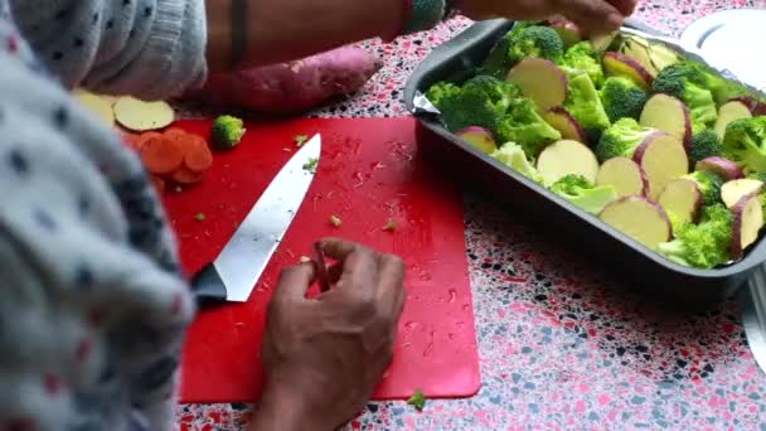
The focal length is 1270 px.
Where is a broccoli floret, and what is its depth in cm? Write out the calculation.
Pixel: (702, 240)
Opposite edges: (669, 258), (733, 217)
Size in the image = √((733 − 669)² + (258 − 217)²) = 76 px
Physical size ≈ 6.5 cm
Distance = focal length × physical size ÷ size in the image = 1270 × 6.5 ÷ 76 = 108.6 cm
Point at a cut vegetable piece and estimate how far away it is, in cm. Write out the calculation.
Pixel: (638, 219)
Opposite edges: (604, 208), (669, 232)
Size in the image = √((669 − 604)² + (232 − 208)²) = 69 px
Physical size ≈ 6.0 cm
Distance = focal length × physical size ÷ size in the image = 1270 × 6.0 ÷ 69 = 110.4 cm
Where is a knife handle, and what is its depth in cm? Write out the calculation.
Pixel: (208, 287)
Opposite edges: (205, 266), (211, 306)
Size in the image = √((211 − 205)² + (306 − 266)²) = 40 px
Physical size ≈ 3.4 cm
Distance = focal length × physical size ÷ size in the image = 1270 × 3.4 ÷ 40 = 108.0 cm
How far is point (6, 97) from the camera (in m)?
0.589
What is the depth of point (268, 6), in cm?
103.4
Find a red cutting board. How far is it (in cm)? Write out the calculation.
Pixel: (364, 207)
Opposite edges: (170, 217), (468, 280)
Size in the image = √((468 − 170)² + (280 − 217)²) = 305 px
Physical size ≈ 27.5 cm
Distance = focal length × physical size ÷ size in the image = 1270 × 27.5 ÷ 305 = 114.5 cm
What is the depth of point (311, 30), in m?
1.059
